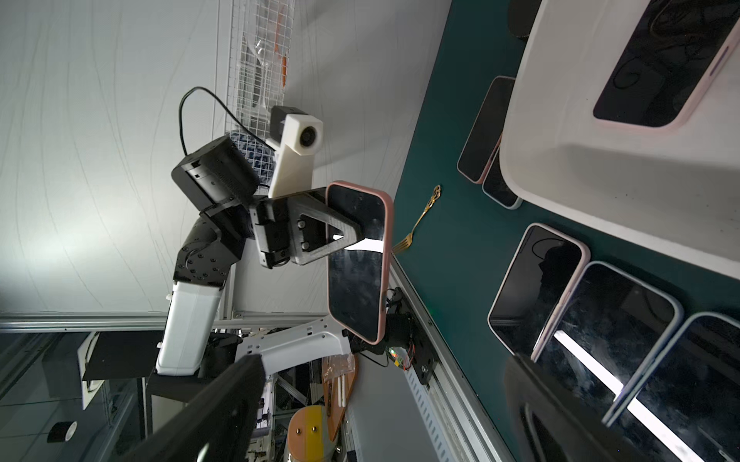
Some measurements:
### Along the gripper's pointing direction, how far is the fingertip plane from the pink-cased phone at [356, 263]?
133 millimetres

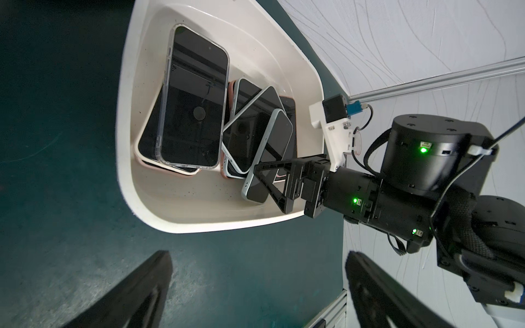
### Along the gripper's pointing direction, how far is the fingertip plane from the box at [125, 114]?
78 millimetres

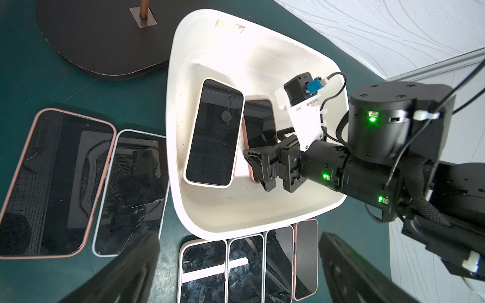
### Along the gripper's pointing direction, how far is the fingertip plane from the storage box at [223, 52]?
256 millimetres

